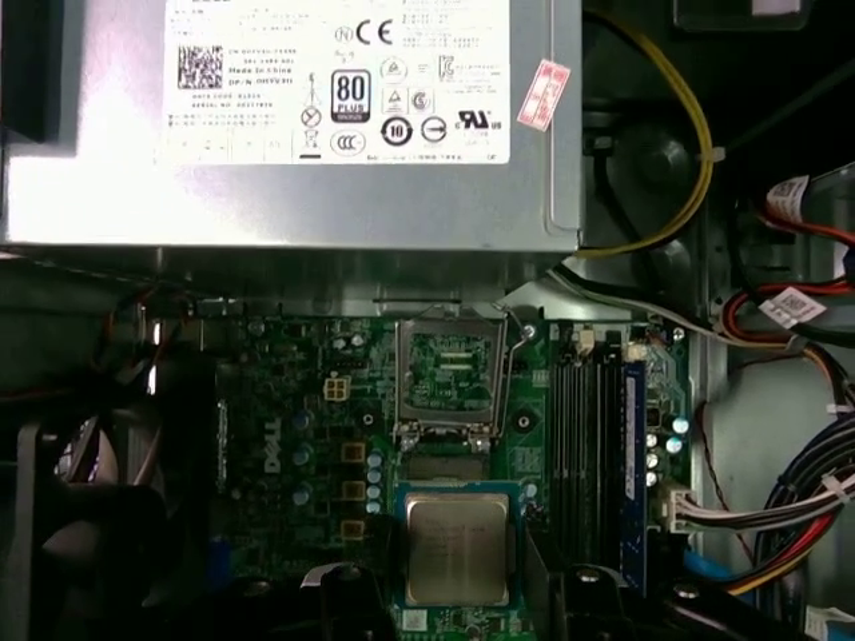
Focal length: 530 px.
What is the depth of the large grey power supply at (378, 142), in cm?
11.9
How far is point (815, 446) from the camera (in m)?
0.204
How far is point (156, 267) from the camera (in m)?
0.152
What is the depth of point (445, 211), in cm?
11.6
